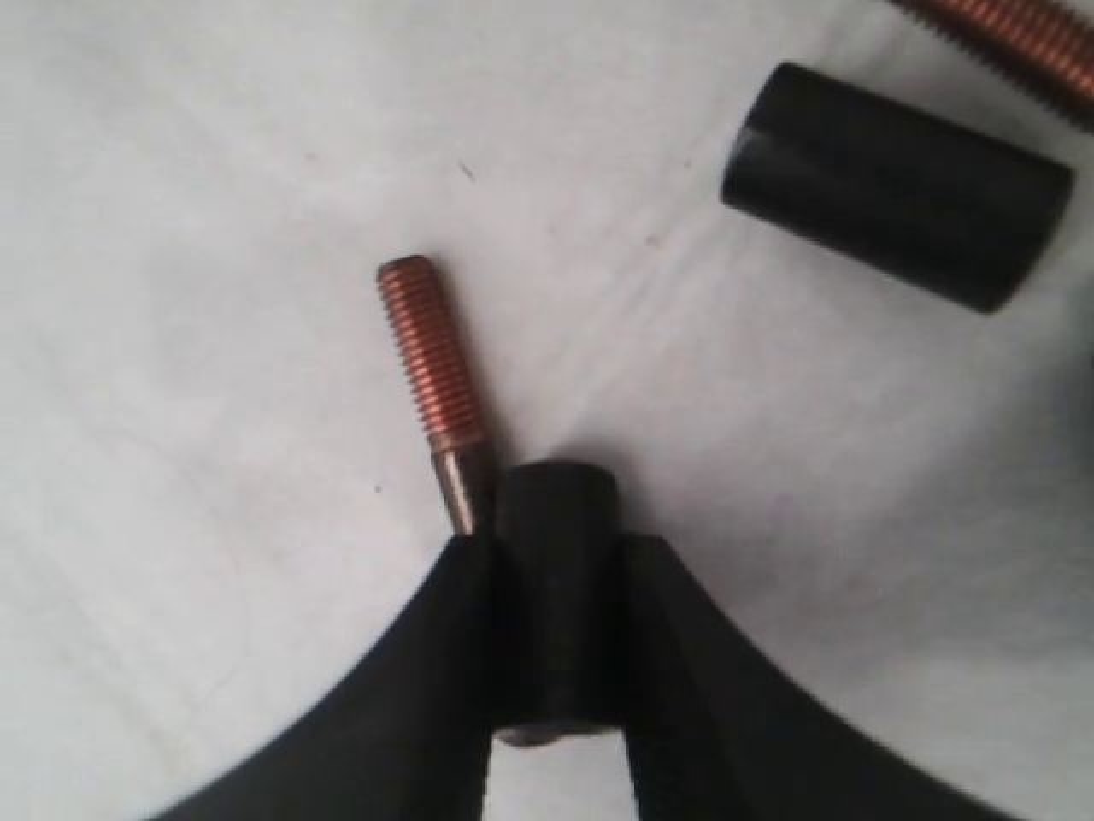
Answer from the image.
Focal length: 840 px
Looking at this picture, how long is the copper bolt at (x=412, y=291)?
around 3.7 cm

